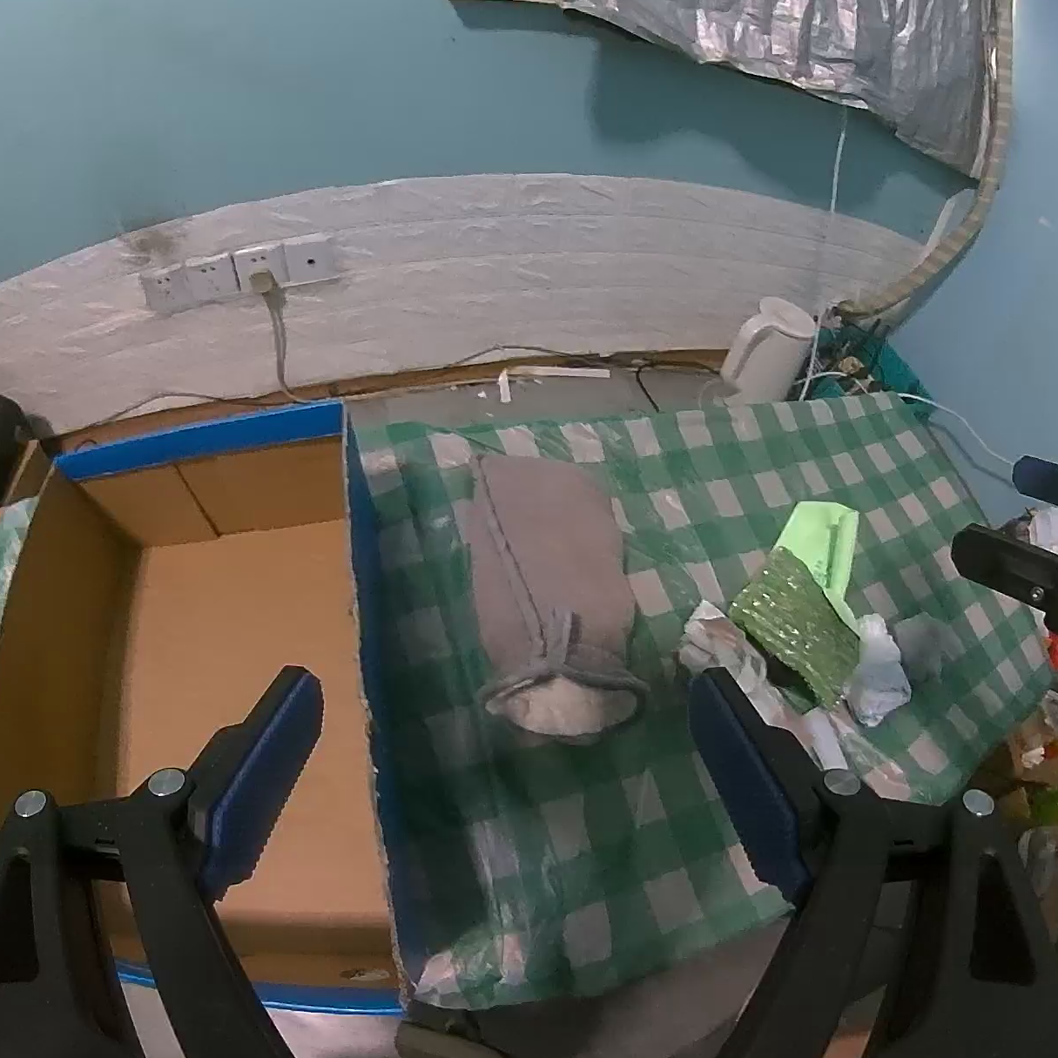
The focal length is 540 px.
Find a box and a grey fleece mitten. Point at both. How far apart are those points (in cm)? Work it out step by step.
Box: pixel (189, 562), depth ≈ 35.5 cm
Grey fleece mitten: pixel (551, 593), depth ≈ 30.2 cm
Offset across the image ≈ 26.5 cm
Depth offset = 35.5 - 30.2 = 5.3 cm
Straight-line distance = √(offset across the image² + depth offset²) = √(26.5² + 5.3²) = 27.0 cm
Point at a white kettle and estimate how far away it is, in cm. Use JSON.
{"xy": [769, 349], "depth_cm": 83.9}
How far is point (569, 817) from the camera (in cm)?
26.8
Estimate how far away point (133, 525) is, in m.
0.337
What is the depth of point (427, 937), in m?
0.227
